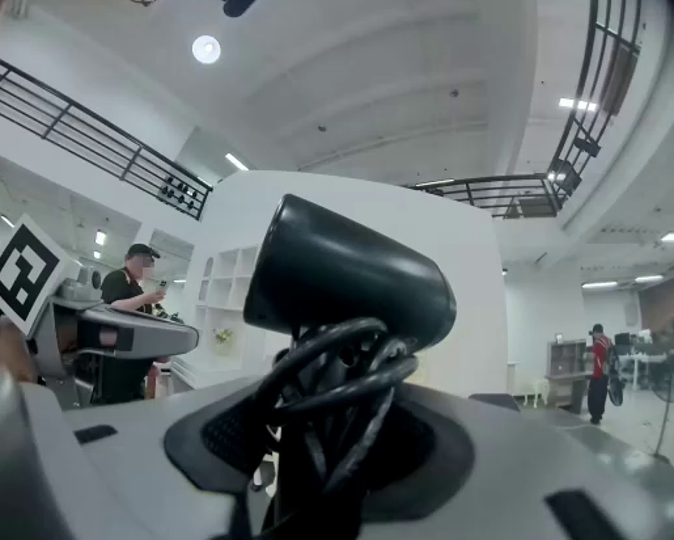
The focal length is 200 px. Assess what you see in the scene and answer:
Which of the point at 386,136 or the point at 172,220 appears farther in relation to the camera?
the point at 386,136

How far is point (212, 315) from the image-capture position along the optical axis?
175.4cm

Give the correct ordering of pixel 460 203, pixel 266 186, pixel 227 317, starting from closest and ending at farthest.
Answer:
pixel 460 203
pixel 227 317
pixel 266 186

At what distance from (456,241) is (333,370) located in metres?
1.425

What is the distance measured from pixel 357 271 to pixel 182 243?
12.239ft

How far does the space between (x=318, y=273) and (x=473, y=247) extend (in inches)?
56.04

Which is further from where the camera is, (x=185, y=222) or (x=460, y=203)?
(x=185, y=222)

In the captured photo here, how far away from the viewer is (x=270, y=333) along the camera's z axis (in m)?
1.609

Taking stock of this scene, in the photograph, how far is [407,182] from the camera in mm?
5141

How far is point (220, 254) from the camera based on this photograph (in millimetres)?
1918

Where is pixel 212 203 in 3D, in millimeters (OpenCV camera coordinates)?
(-2114, -1175, 2942)

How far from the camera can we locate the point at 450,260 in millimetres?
1213

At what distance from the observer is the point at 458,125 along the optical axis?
11.374 ft

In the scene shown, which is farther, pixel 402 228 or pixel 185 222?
pixel 185 222

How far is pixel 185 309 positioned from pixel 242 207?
1635mm

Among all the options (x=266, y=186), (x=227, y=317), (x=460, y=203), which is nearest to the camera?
(x=460, y=203)

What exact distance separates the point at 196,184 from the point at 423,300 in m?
4.305

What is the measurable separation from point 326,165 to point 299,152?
815 millimetres

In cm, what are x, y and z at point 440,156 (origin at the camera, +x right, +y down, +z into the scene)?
(254.1, -274.4, 425.3)

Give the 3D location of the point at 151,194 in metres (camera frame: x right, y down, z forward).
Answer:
(-2.811, -1.220, 2.190)

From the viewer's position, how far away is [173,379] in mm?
1206

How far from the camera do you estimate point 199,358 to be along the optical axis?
1.468 metres

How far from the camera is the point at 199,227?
9.550 ft
